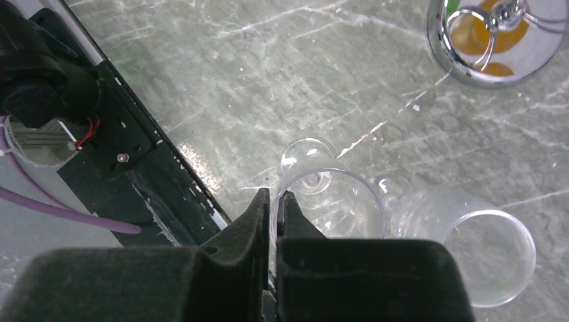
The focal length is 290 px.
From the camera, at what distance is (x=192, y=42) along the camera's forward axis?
0.336 metres

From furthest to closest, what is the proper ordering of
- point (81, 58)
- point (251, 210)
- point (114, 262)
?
point (81, 58), point (251, 210), point (114, 262)

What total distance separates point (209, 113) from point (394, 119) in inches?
8.49

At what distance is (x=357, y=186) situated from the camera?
13.28 inches

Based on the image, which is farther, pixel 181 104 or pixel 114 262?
pixel 181 104

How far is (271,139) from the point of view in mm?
341

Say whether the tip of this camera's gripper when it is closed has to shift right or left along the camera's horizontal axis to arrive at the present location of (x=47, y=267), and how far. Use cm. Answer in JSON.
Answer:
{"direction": "left", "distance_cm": 2.1}

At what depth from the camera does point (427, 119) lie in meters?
0.338

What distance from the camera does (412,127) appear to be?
339 mm

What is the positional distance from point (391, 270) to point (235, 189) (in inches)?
12.73

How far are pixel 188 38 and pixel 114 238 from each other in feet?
0.832

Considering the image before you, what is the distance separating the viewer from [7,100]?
21.3cm

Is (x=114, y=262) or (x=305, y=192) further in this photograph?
(x=305, y=192)

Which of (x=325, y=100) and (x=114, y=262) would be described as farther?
(x=325, y=100)

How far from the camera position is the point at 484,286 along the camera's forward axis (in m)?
0.175

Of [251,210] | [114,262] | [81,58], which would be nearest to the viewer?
[114,262]

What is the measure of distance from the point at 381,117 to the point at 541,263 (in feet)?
0.860

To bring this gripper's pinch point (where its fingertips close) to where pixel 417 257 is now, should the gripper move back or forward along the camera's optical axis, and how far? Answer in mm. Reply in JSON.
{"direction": "back", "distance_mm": 117}

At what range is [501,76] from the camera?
0.318m

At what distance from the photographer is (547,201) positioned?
342 millimetres

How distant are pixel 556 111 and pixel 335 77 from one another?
0.861 ft

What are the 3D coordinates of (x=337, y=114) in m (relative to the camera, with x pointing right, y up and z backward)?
(0.056, 0.053, -0.339)

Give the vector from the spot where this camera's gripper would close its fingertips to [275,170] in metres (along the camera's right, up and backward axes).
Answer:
(-0.011, 0.006, -0.194)

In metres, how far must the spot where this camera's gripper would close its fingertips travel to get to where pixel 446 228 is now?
0.102

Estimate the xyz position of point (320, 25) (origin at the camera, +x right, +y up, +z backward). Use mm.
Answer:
(35, 154, -334)

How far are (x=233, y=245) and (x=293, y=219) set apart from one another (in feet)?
0.087

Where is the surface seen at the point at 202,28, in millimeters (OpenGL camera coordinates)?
(-101, 152, -335)
